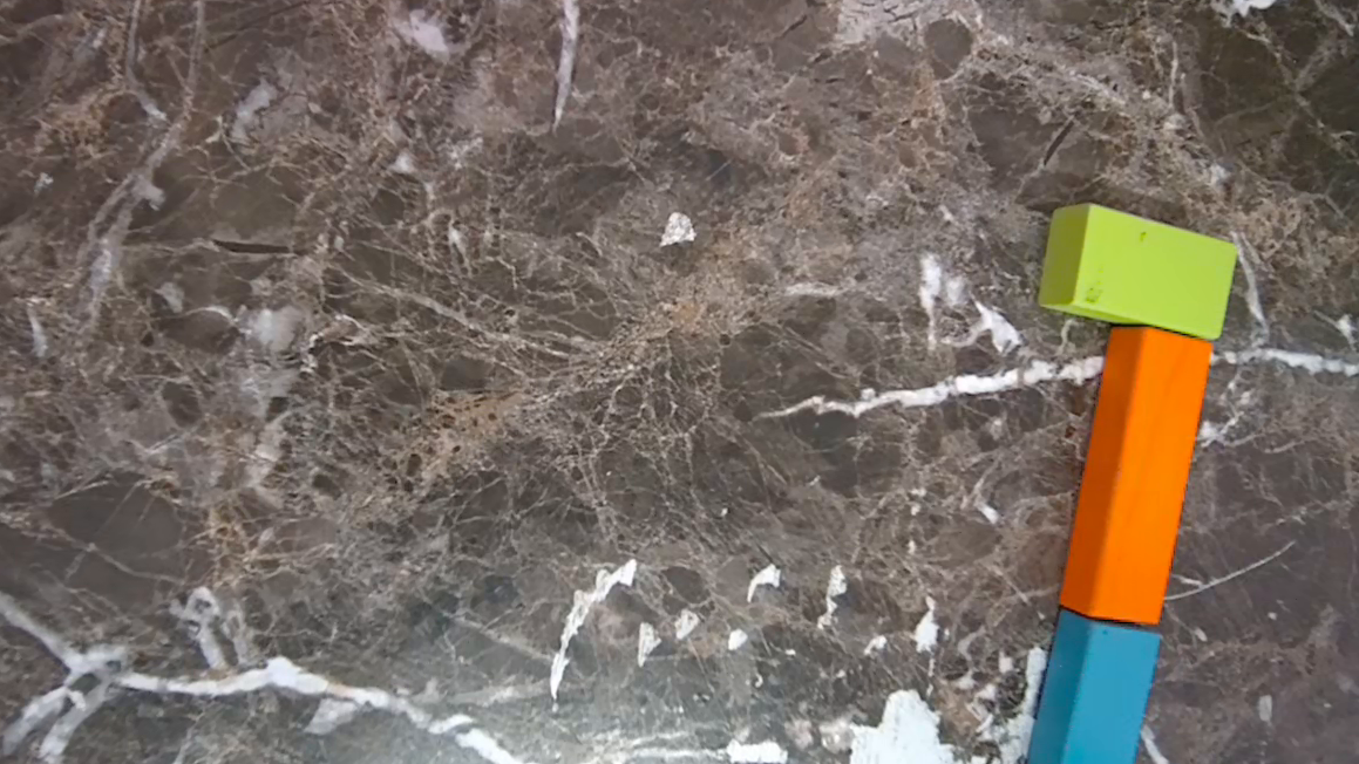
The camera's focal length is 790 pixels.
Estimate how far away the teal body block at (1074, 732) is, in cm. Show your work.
True size ≈ 3.4 cm
Edge pixels: (1034, 724), (1138, 746)
Size in the image = √((1138 - 1034)² + (746 - 724)²) = 106 px
Distance from the camera = focal length × true size / size in the image = 790 × 3.4 / 106 = 25.3 cm
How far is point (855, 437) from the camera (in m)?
0.244
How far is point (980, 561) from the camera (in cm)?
26.0
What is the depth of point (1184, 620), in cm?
28.5
